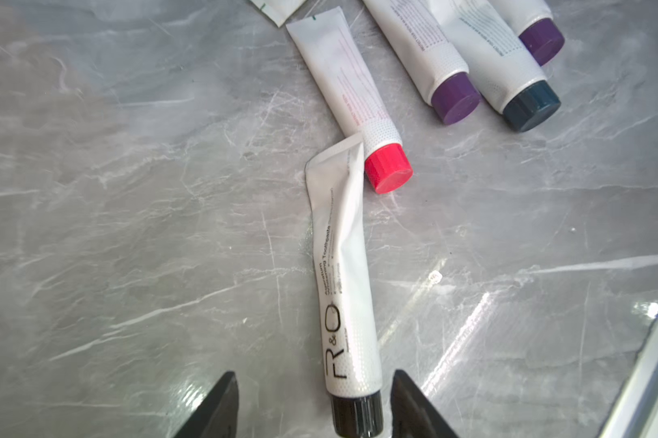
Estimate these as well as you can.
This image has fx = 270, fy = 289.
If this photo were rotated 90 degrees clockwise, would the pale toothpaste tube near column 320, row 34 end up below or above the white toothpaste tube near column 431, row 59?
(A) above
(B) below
A

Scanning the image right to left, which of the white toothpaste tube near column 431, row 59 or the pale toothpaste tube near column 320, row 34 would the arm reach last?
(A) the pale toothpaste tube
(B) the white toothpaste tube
A

